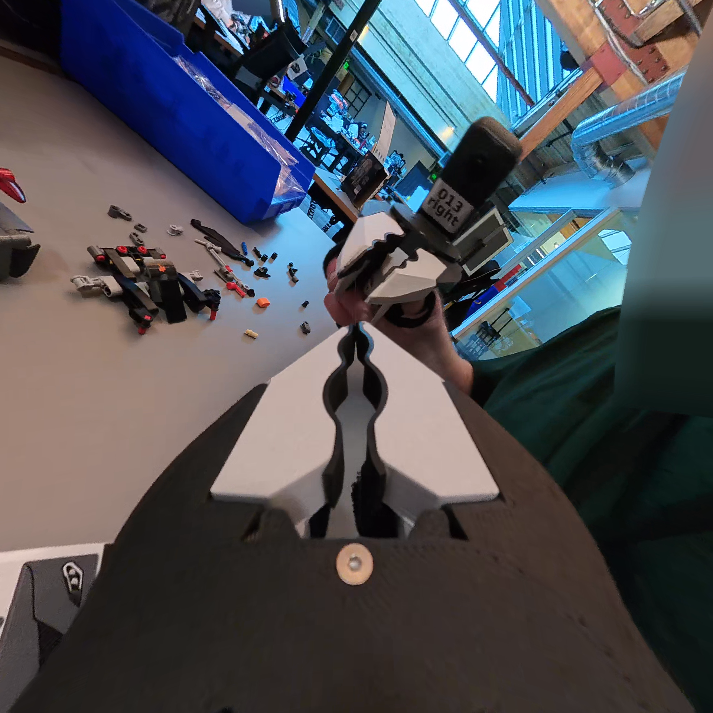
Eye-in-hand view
- What's the distance to the point at (461, 264) from the camera position?
(1) 177 cm
(2) 113 cm
- 1
- What's the distance to the point at (296, 413) from the camera position?
(1) 8 cm
(2) 14 cm
(3) 23 cm
- 1
- What's the distance to the point at (436, 456) from the camera position?
(1) 7 cm
(2) 15 cm
- 1
- What's the distance to the point at (364, 276) from the camera position?
(1) 13 cm
(2) 24 cm
- 2
- What's the distance to the point at (90, 540) from the camera position?
(1) 4 cm
(2) 2 cm
(3) 13 cm
(4) 8 cm
- 3
- What's the distance to the point at (273, 175) from the camera position?
(1) 170 cm
(2) 39 cm
(3) 82 cm
- 2
